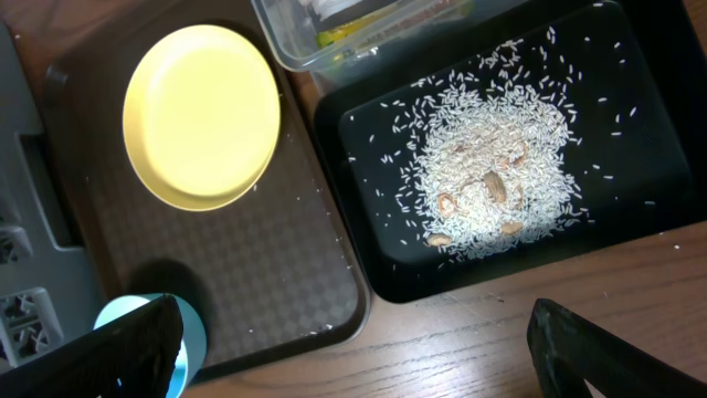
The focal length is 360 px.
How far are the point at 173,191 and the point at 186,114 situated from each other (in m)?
0.084

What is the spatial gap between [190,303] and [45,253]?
168 mm

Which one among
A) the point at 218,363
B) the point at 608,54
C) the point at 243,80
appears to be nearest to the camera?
the point at 608,54

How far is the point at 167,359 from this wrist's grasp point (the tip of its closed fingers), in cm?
4.6

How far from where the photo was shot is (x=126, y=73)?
40.3 cm

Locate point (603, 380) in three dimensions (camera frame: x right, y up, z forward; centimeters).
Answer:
(4.9, -3.5, 6.8)

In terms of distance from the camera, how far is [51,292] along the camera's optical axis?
37.9 centimetres

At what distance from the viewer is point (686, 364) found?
10.86 inches

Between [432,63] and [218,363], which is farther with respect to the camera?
[218,363]

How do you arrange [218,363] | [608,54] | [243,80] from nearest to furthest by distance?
[608,54] → [243,80] → [218,363]

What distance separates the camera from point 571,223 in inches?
11.42

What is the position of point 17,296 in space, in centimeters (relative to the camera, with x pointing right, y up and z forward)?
(-33.2, -9.9, 35.4)

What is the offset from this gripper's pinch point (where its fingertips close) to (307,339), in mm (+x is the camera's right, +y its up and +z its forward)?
(-42, -107, 262)

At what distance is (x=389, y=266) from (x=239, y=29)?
0.920ft

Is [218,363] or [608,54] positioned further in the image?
[218,363]

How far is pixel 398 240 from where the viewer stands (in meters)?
0.329

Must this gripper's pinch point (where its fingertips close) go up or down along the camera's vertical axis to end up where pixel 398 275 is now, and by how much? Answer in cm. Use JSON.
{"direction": "down", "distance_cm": 3.7}

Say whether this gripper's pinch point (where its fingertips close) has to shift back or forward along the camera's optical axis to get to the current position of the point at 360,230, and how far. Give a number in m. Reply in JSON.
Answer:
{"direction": "forward", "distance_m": 0.238}

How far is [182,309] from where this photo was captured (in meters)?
0.378

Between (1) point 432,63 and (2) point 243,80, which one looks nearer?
(1) point 432,63

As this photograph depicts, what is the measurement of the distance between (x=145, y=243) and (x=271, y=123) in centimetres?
20.7

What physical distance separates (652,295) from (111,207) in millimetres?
540

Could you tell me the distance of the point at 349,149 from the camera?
13.31 inches

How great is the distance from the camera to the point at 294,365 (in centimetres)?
36.4

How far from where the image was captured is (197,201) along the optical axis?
1.232 feet

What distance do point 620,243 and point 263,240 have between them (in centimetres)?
31.0

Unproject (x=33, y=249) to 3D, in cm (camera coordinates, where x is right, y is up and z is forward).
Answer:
(-34.1, -5.6, 38.2)
